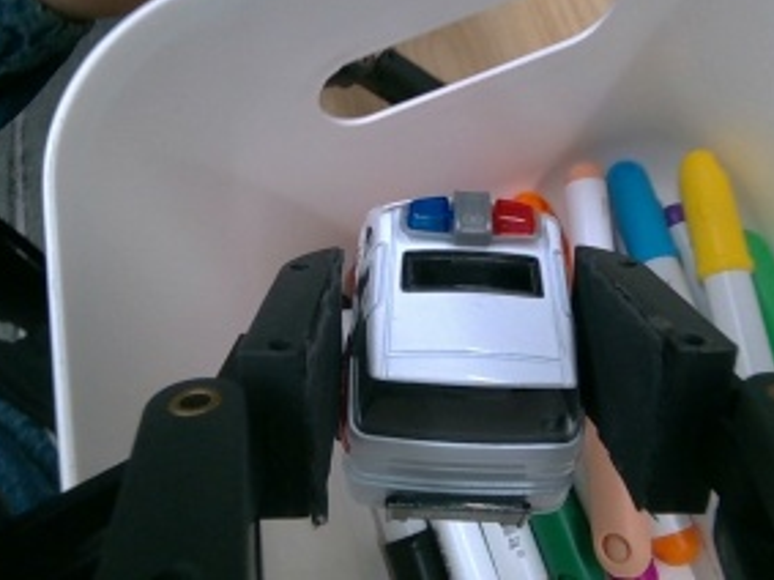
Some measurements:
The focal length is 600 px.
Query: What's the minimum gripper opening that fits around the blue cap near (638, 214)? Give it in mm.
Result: Around 16 mm across.
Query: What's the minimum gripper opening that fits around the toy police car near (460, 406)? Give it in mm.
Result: Around 33 mm across.
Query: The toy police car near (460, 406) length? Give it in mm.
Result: 51 mm.
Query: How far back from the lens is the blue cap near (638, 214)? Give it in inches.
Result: 8.3 in.
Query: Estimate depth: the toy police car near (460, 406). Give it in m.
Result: The toy police car near (460, 406) sits about 0.087 m away.
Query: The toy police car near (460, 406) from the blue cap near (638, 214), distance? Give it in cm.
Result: I get 14.8 cm.
